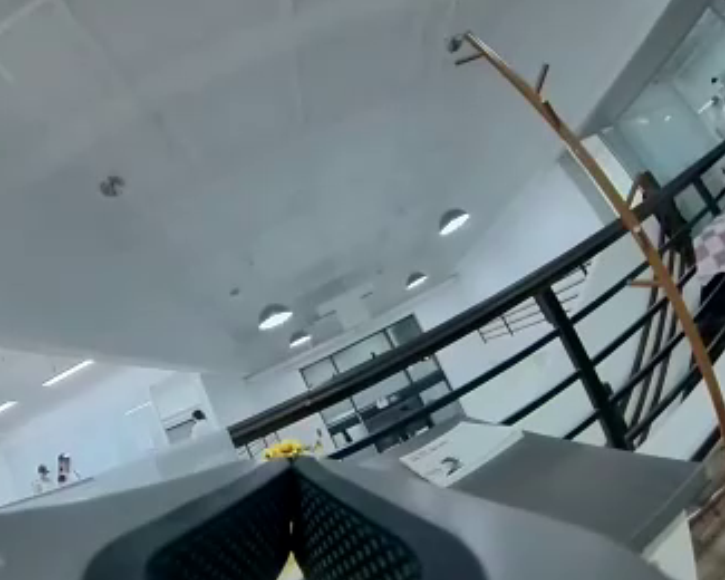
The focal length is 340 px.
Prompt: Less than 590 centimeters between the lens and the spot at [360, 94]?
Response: yes

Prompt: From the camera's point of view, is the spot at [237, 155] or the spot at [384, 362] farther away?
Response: the spot at [237, 155]

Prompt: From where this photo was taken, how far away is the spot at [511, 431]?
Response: 59.9 centimeters

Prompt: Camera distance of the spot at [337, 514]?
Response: 8.0 centimeters

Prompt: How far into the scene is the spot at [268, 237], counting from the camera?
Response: 451.5 centimeters

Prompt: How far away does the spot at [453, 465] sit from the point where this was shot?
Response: 59.5 centimeters

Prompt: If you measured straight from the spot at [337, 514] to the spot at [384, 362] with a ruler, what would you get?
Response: 107.0 centimeters

